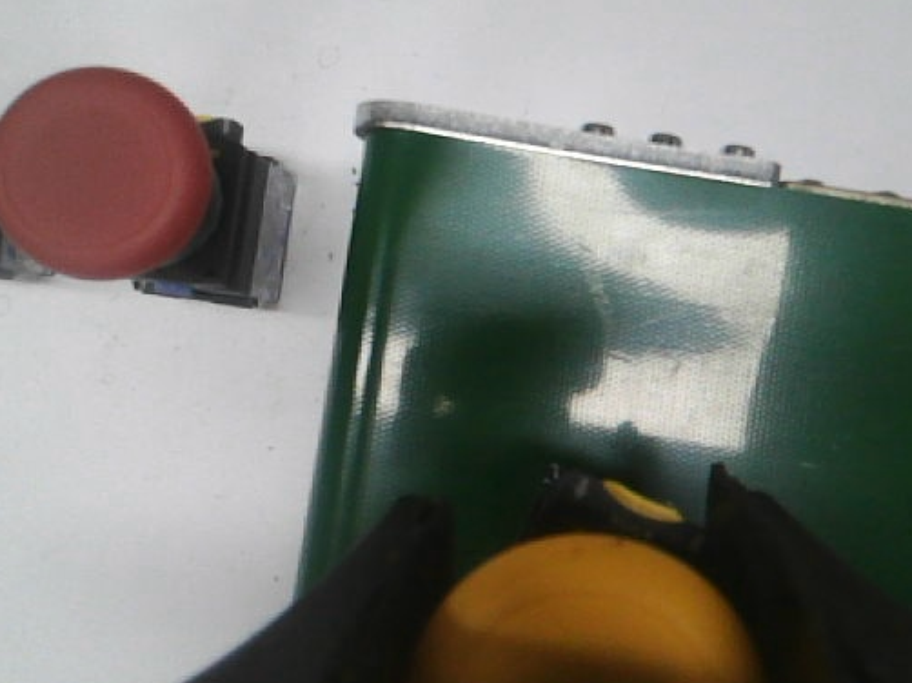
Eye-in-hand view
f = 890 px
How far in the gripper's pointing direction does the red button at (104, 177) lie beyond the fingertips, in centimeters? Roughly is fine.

6 cm

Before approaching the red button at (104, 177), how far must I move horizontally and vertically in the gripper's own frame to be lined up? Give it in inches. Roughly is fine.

Left 3 in; up 2 in

